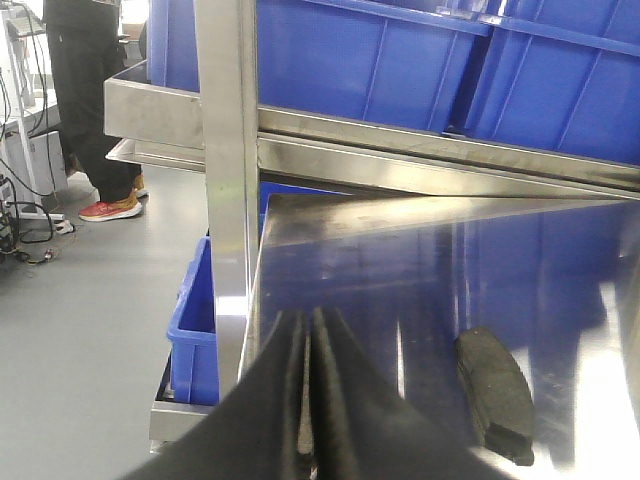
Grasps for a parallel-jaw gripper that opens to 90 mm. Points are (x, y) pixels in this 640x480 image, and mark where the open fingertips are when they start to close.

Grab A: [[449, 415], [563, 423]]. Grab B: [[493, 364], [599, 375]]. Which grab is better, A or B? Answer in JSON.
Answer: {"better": "A", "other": "finger_hits_object"}

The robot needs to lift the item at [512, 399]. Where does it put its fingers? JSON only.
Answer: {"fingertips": [[434, 392], [558, 387]]}

